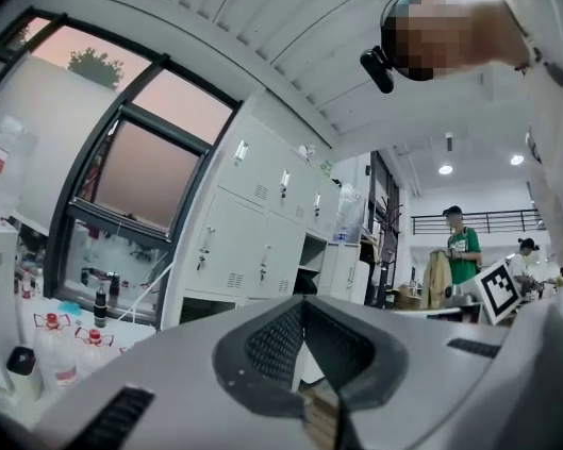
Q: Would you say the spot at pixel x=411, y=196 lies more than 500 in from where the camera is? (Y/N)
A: N.
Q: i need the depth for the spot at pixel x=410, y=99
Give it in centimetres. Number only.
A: 103.9
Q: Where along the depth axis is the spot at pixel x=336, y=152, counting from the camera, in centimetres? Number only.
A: 190.6
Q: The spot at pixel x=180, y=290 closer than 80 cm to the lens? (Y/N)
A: Y.
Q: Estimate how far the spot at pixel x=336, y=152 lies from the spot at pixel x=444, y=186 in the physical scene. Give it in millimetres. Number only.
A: 6008
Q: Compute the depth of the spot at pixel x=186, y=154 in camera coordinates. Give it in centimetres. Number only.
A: 122.0
